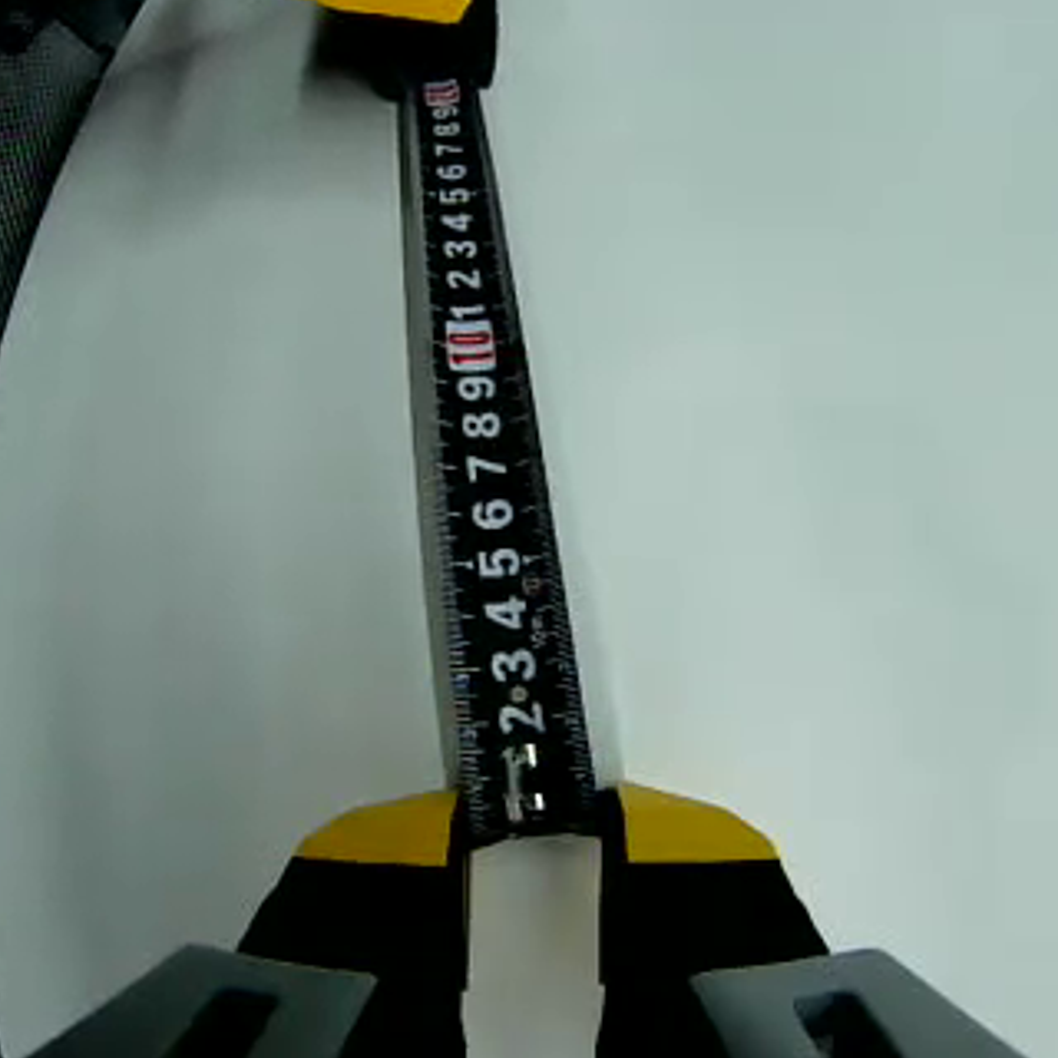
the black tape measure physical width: 0.022m
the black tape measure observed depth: 0.107m
